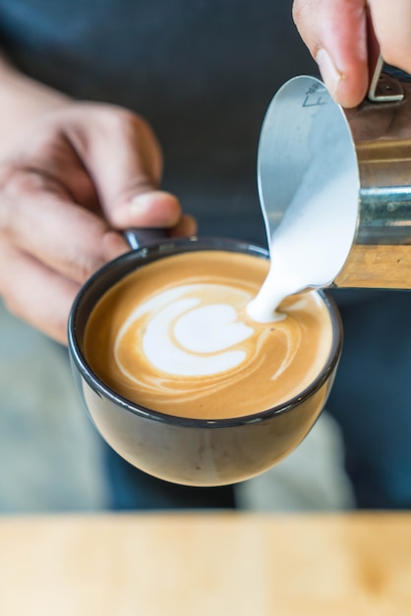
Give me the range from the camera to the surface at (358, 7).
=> About 0.368 m.
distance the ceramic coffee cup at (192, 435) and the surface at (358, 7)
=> About 0.159 m.
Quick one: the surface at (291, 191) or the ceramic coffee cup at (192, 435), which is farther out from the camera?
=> The surface at (291, 191).
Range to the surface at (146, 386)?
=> About 0.426 m.
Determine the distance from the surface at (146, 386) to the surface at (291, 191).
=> About 0.104 m.
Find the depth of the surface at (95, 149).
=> About 0.569 m.
